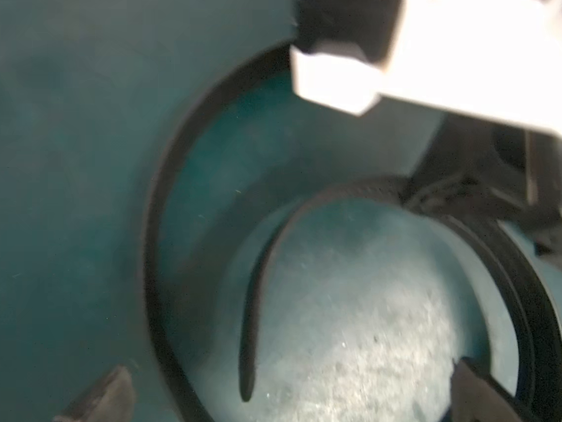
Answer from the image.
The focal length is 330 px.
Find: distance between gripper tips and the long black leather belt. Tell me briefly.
18.0 cm away.
